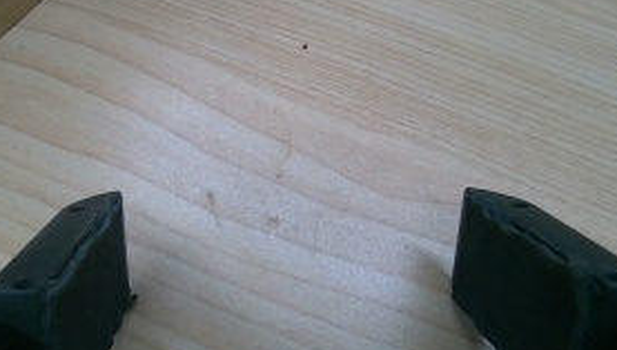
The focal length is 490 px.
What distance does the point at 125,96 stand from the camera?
5.00 inches

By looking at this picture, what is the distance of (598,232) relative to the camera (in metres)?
0.12

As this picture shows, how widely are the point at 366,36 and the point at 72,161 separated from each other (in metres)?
0.09

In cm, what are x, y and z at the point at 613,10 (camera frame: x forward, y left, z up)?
(16.3, -9.3, 5.1)

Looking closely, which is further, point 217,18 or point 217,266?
point 217,18

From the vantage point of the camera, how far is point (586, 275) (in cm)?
6.5

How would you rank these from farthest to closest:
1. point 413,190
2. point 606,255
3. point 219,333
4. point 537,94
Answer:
point 537,94 → point 413,190 → point 219,333 → point 606,255

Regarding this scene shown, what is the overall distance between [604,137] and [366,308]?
81 mm

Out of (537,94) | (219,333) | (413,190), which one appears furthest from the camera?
(537,94)

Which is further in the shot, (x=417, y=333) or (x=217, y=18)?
(x=217, y=18)

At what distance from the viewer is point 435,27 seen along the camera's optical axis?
0.15 metres

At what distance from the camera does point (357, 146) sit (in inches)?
4.98

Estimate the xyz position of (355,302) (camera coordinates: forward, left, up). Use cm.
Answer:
(10.5, -1.0, -2.7)

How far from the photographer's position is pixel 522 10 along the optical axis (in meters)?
0.16

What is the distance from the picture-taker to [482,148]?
13.0 centimetres

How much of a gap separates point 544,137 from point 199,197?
9.0 cm

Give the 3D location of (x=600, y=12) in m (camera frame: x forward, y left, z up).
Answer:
(0.162, -0.089, 0.050)

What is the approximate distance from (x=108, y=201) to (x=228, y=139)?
0.05m

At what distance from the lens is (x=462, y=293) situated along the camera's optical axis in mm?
104

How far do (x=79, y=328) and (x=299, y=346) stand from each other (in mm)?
49

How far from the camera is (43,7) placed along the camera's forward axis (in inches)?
5.57
